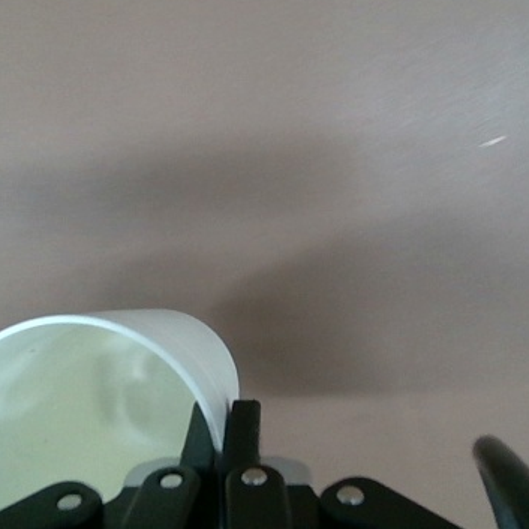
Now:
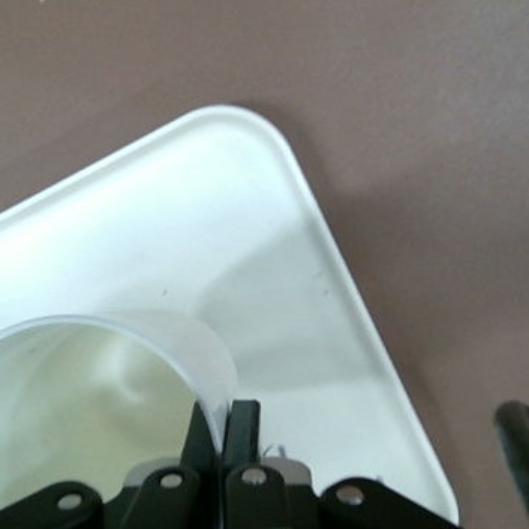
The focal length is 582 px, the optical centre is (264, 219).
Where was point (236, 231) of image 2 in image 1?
out of view
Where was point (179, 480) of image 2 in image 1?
on the gripper
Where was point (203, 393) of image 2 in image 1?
moved
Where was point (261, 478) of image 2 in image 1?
on the gripper
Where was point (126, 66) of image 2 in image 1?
out of view
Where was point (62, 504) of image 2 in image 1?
on the gripper
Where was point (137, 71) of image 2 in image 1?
out of view
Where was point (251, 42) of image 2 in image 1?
out of view
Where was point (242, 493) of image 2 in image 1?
on the gripper
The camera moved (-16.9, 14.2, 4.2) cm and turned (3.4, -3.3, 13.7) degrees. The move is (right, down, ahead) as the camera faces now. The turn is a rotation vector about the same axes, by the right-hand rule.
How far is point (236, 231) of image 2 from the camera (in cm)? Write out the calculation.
Match in image 1: out of view, so can't triangulate
Depth ≈ 25.1 cm
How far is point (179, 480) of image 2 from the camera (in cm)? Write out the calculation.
Match in image 1: it moves with the camera, so can't triangulate
Depth ≈ 11.6 cm
